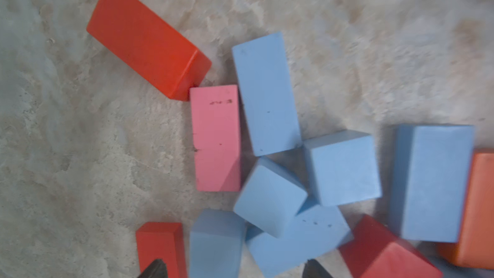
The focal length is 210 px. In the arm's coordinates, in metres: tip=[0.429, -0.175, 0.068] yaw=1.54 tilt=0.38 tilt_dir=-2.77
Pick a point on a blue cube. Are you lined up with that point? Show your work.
Blue cube: at (215, 247)
Spot straight below the gripper: (242, 239)
Error right in the picture ≈ -0.015 m
Error up in the picture ≈ -0.004 m
Picture right, in the arm's axes = (cos(yaw), sin(yaw)) = (cos(1.54), sin(1.54)) = (0.031, 1.000)
Picture up, in the arm's axes = (-sin(yaw), cos(yaw)) = (-1.000, 0.031)
Move = error right * picture right + error up * picture up = -0.015 * (0.031, 1.000) + (-0.004) * (-1.000, 0.031) = (0.004, -0.015) m
Target = tip + move = (0.429, -0.175) + (0.004, -0.015) = (0.433, -0.190) m
Length of the move = sqrt(0.004^2 + (-0.015)^2) = 0.016 m
Lined up (within 0.02 m)? 0.016 < 0.02, so yes
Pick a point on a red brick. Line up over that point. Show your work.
Red brick: at (160, 242)
Spot straight below the gripper: (242, 239)
Error right in the picture ≈ -0.056 m
Error up in the picture ≈ -0.014 m
Picture right, in the arm's axes = (cos(yaw), sin(yaw)) = (cos(1.54), sin(1.54)) = (0.031, 1.000)
Picture up, in the arm's axes = (-sin(yaw), cos(yaw)) = (-1.000, 0.031)
Move = error right * picture right + error up * picture up = -0.056 * (0.031, 1.000) + (-0.014) * (-1.000, 0.031) = (0.012, -0.056) m
Target = tip + move = (0.429, -0.175) + (0.012, -0.056) = (0.441, -0.231) m
Length of the move = sqrt(0.012^2 + (-0.056)^2) = 0.057 m
Lined up before moving (within 0.02 m)? 0.057 >= 0.02, so no
